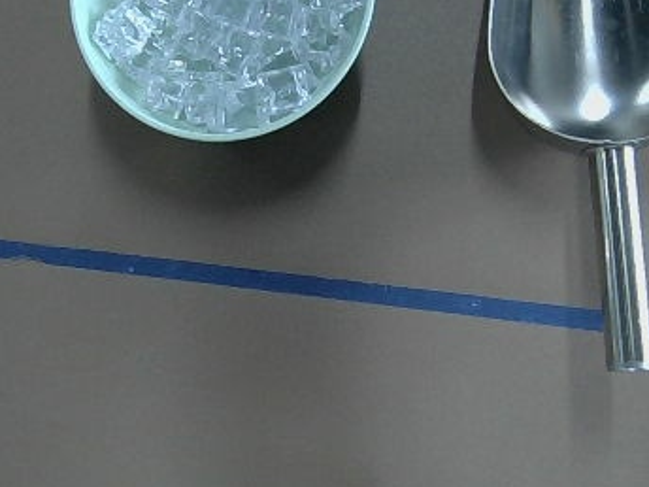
Along the viewing direction, how far away is pixel (389, 480) in cm? Number only. Answer: 41.8
At what distance from the camera does pixel (149, 31) appear in cm? Number only. Answer: 39.7
I need the actual distance from pixel (149, 31) to pixel (389, 480), not the on-screen one. Answer in cm. Number only. Answer: 23.9
Range to pixel (423, 433) in cm? Number only. Answer: 41.8
Could you estimate how far pixel (408, 251) is from the camera in cm? Number only. Answer: 42.2
More than 19 cm between the camera and pixel (97, 274)? Return a boolean. Answer: True
